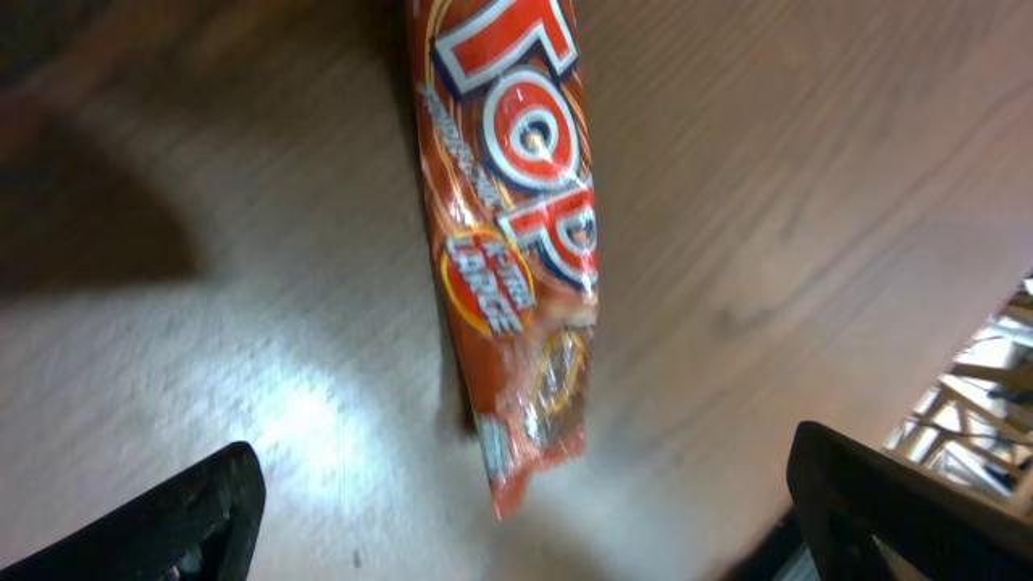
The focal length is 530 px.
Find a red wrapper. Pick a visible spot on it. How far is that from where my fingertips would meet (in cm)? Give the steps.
Where the fingertips would meet: at (510, 480), depth ≈ 9.5 cm
Red wrapper: at (496, 75), depth ≈ 11.8 cm
Forward = object depth − fingertip depth = 11.8 − 9.5 = 2.3 cm
Right of the fingertips ≈ -0.3 cm
Down from the fingertips ≈ -8.3 cm
Total distance = √(forward² + right² + down²) = √(2.3² + (-0.3)² + (-8.3)²) = 8.6 cm
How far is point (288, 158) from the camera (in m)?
0.123
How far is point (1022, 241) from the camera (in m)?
0.399
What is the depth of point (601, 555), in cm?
24.4
